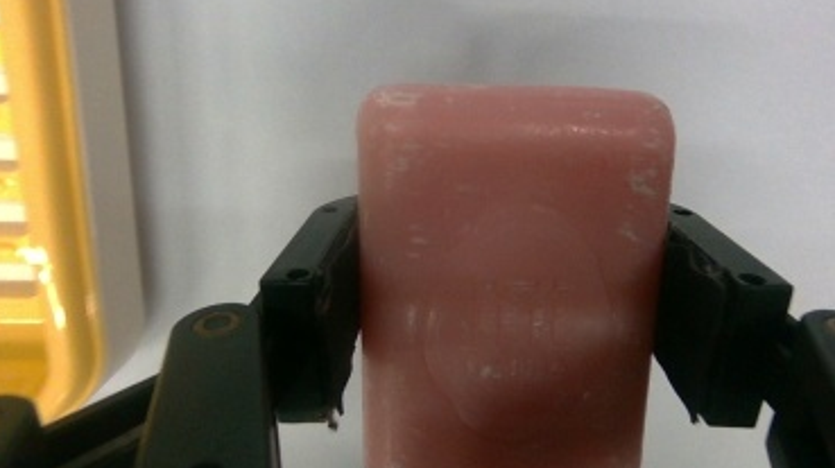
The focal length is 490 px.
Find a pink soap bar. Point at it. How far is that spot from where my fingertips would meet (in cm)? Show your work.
Where the fingertips would meet: at (488, 240), depth ≈ 11.2 cm
Pink soap bar: at (514, 175), depth ≈ 6.6 cm
Ahead = object depth - fingertip depth = 6.6 - 11.2 = -4.6 cm
Right of the fingertips ≈ 0.0 cm
Down from the fingertips ≈ -1.2 cm
Straight-line distance = sqrt(ahead^2 + right^2 + down^2) = sqrt((-4.6)^2 + 0.0^2 + (-1.2)^2) = 4.8 cm
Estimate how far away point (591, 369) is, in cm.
7.3
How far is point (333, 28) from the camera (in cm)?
13.4
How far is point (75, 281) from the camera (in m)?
0.11
